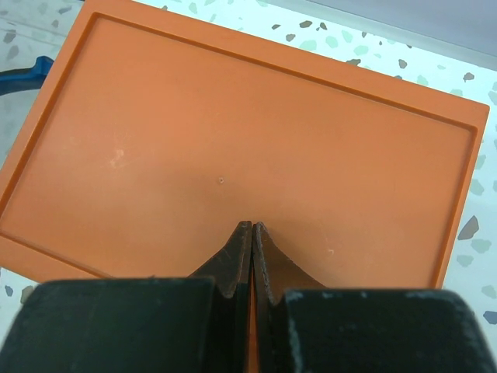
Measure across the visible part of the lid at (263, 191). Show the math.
True span ≈ 22.9 cm
Opposite edges: (25, 124), (451, 245)
Span in pixels = √((451 - 25)² + (245 - 124)²) = 443 px
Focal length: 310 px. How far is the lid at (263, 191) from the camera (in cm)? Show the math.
Depth = focal length · true span / span in pixels = 310 · 22.9 / 443 = 16.0 cm
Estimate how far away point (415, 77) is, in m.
0.313
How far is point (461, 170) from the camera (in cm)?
15.1
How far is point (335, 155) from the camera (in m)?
0.157
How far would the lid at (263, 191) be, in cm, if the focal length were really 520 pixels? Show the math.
Depth = focal length · true span / span in pixels = 520 · 22.9 / 443 = 26.9 cm
